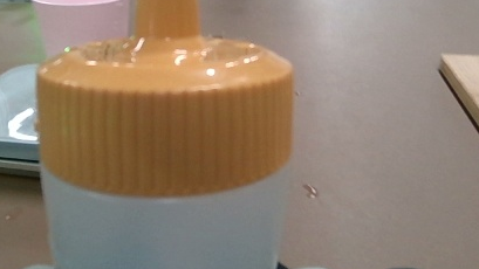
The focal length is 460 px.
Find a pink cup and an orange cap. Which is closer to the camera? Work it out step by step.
Pink cup: pixel (82, 14), depth ≈ 33.1 cm
Orange cap: pixel (165, 111), depth ≈ 6.6 cm
Comparison: 6.6 < 33.1
Closer to the camera: orange cap
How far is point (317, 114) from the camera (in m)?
0.424
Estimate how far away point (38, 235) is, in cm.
28.1
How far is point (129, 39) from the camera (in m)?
0.081
